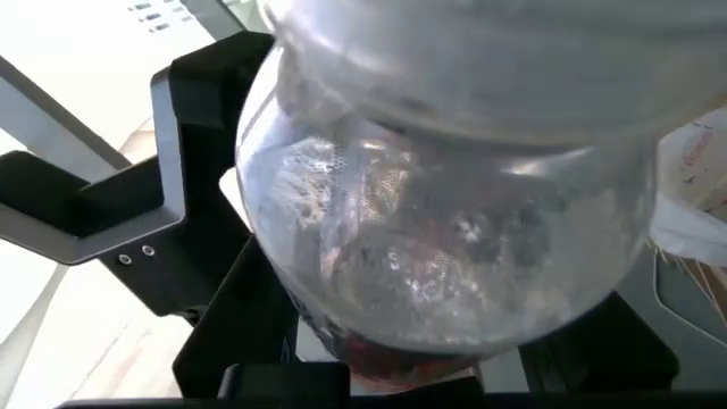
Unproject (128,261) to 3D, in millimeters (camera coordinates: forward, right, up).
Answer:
(256, -162, -41)

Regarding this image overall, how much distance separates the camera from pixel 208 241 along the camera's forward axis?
25.2cm

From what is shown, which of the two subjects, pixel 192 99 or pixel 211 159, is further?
pixel 211 159

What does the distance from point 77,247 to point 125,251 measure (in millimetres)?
29

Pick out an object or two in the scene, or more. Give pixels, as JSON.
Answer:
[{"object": "clear bottle", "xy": [454, 216]}]

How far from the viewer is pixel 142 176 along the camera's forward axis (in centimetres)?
23.3

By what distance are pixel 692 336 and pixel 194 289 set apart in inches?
50.98

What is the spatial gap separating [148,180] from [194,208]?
0.129ft

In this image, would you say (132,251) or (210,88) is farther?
(132,251)

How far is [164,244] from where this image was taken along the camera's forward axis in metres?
0.245

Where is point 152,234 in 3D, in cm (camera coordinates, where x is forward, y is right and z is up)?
(22.8, -12.9, -2.0)

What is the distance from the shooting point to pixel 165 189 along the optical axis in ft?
0.701

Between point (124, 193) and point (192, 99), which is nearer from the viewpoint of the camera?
point (192, 99)

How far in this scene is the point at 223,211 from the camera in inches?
10.08

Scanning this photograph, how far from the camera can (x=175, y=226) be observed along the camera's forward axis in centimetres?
22.1

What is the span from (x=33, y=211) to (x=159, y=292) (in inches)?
3.66

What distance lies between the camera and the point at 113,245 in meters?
0.236

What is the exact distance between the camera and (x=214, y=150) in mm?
210
